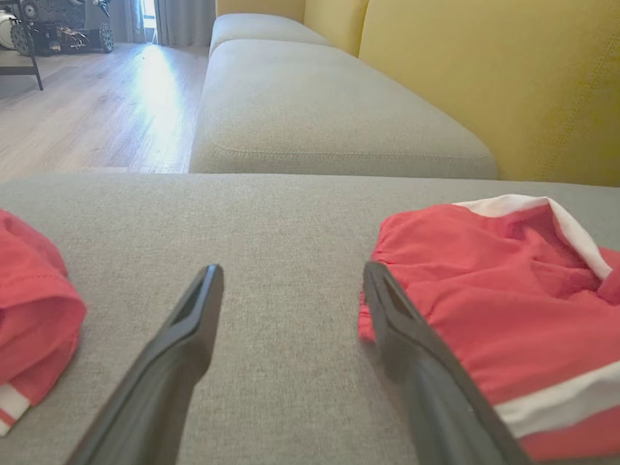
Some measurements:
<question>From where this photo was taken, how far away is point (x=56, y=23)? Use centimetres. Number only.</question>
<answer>250.9</answer>
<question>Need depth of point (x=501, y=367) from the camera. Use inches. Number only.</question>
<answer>6.2</answer>
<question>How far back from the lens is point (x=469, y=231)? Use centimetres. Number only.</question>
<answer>26.2</answer>
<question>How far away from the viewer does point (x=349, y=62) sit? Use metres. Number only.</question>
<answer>1.160</answer>
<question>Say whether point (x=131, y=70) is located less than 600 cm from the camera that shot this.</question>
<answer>Yep.</answer>
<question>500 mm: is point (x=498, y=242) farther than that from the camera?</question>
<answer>Nope.</answer>
